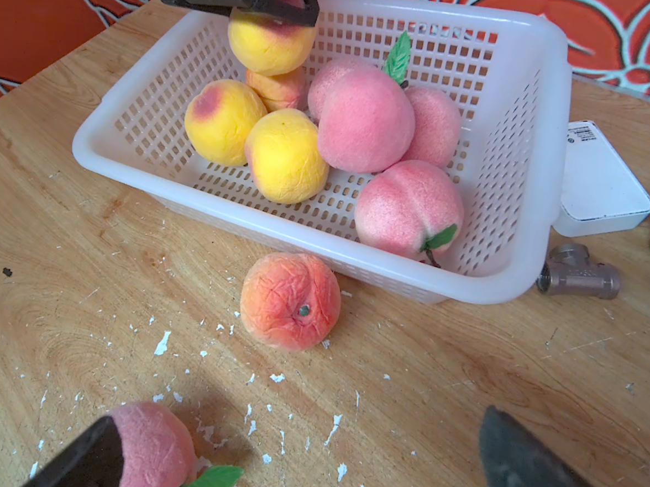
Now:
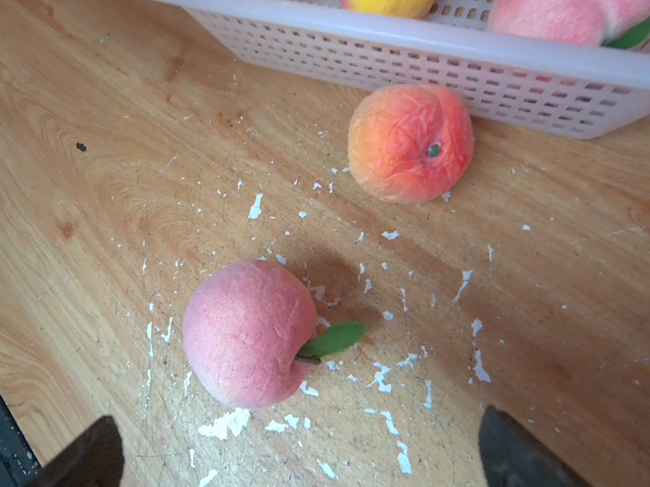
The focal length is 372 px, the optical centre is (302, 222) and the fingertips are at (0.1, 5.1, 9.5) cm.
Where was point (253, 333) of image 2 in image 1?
[123, 479]
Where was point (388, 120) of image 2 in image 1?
[267, 285]
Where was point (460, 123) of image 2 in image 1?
[325, 290]
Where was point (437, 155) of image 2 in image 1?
[307, 314]
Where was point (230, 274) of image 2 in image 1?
[116, 416]
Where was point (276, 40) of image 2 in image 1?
[189, 211]
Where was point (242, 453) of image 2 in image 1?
out of view
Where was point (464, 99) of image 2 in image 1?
[333, 269]
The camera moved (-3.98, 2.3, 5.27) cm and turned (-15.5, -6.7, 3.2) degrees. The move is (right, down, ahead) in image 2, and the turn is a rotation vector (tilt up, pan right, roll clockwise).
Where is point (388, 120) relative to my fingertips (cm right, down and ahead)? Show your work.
Match in image 1: (267, 285)
Lens distortion: small
Corrected for the turn = (267, 285) rotated by (15.5, 6.7, -3.2) degrees = (312, 184)
Disparity in x = 312 - 388 = -76 px
Pixels from centre = 312 - 302 = 10 px
Depth = (focal length · move right - pixels from centre · move ahead) / disparity = (372 · (-3.98) - 10 · 5.27) / (-76) = (-1480.56 - 52.7) / (-76) = -1533.26 / (-76) = 20.2 cm
Right of the camera ≈ 4.7 cm
Down from the camera ≈ -5.1 cm
From the fingertips = (right, down, depth) - fingertips = (4.7, -5.1, 20.2) - (0.1, 5.1, 9.5) = (4.6, -10.2, 10.7) cm
Between the fingers? no
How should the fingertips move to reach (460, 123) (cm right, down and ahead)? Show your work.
Match in image 1: (325, 290)
Lens distortion: small
Corrected for the turn = (325, 290) rotated by (15.5, 6.7, -3.2) degrees = (370, 186)
Disparity in x = 370 - 460 = -90 px
Pixels from centre = 370 - 302 = 68 px
Depth = (focal length · move right - pixels from centre · move ahead) / disparity = (372 · (-3.98) - 68 · 5.27) / (-90) = (-1480.56 - 358.36) / (-90) = -1838.92 / (-90) = 20.4 cm
Right of the camera ≈ 8.7 cm
Down from the camera ≈ -5.0 cm
From the fingertips = (right, down, depth) - fingertips = (8.7, -5.0, 20.4) - (0.1, 5.1, 9.5) = (8.6, -10.1, 10.9) cm
Between the fingers? no
